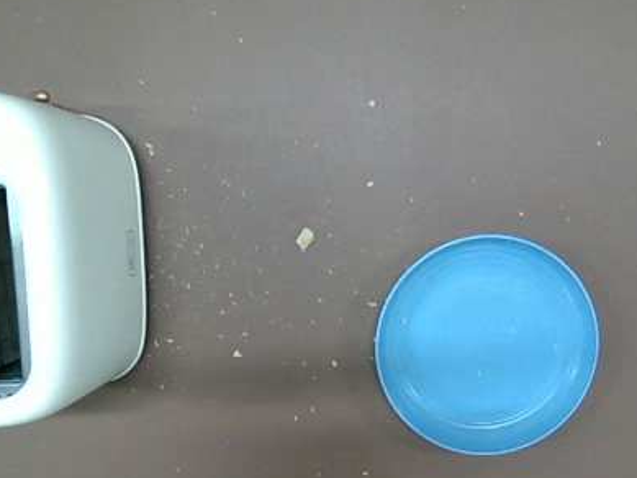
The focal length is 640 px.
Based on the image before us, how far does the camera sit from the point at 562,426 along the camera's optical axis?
56.4 centimetres

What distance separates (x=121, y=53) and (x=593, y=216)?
438 millimetres

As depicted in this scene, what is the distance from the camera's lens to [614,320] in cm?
55.8

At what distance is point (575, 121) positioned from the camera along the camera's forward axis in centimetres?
55.4

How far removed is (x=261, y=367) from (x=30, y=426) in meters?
0.22

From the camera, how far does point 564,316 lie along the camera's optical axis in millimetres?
550

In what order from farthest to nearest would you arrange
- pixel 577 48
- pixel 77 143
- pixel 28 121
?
pixel 577 48
pixel 77 143
pixel 28 121

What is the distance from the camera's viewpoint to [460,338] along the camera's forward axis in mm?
562

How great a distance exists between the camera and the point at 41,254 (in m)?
0.42

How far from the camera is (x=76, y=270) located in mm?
445

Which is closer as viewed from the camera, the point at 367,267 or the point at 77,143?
the point at 77,143

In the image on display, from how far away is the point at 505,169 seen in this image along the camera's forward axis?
560 mm

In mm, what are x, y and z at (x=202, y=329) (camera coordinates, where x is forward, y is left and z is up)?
(583, 105, -84)

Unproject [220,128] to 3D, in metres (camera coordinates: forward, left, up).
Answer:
(0.575, 0.084, 0.095)

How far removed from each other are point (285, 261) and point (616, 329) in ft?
1.02

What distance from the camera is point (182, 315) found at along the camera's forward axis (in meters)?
0.58

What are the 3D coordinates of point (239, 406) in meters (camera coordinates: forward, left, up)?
(0.584, 0.072, -0.156)

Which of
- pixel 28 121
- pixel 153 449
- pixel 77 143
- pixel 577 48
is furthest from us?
pixel 153 449

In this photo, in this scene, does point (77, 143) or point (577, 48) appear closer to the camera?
point (77, 143)

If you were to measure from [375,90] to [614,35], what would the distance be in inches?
8.45

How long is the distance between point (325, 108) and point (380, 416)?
0.926 feet

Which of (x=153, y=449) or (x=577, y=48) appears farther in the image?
(x=153, y=449)

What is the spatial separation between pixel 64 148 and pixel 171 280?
0.559 feet
